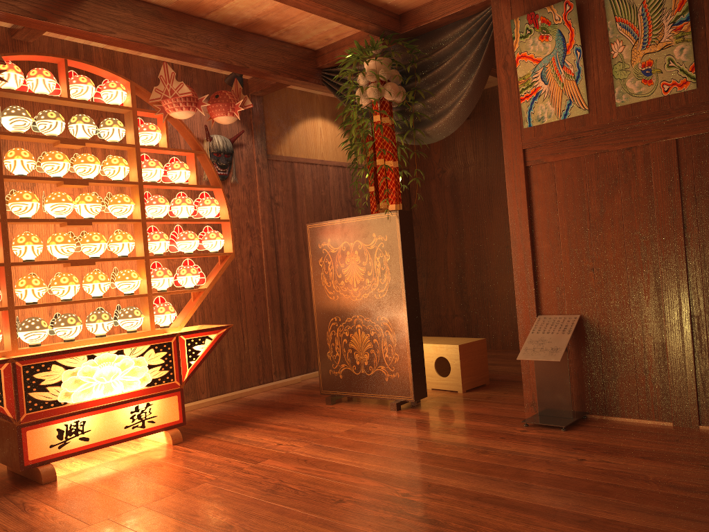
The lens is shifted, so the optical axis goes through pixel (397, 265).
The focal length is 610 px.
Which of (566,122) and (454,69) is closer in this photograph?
(566,122)

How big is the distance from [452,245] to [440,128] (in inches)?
97.6

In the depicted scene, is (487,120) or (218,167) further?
(487,120)

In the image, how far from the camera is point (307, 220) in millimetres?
5431

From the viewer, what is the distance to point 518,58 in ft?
11.2

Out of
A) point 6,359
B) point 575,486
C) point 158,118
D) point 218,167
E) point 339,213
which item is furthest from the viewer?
point 339,213

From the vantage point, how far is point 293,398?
14.7ft

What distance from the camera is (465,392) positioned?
13.8 ft

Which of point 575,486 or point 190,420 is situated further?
point 190,420

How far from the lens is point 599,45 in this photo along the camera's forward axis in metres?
3.15

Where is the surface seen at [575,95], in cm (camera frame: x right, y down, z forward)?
(94, -90, 324)

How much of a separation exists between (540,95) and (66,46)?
301cm

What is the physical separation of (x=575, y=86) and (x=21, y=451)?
332cm

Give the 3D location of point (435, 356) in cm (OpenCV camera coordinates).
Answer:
(27, 64, 433)

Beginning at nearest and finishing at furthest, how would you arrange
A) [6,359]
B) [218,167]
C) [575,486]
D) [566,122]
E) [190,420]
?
[575,486] < [6,359] < [566,122] < [190,420] < [218,167]

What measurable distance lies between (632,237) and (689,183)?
37 centimetres

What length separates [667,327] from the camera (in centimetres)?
303

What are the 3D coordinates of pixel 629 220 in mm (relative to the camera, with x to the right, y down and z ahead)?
(1186, -232, 3132)

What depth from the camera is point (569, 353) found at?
11.1 feet

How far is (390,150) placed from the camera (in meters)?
3.93

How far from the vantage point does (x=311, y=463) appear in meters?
2.94

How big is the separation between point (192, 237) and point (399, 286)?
1340mm

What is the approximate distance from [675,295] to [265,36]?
120 inches
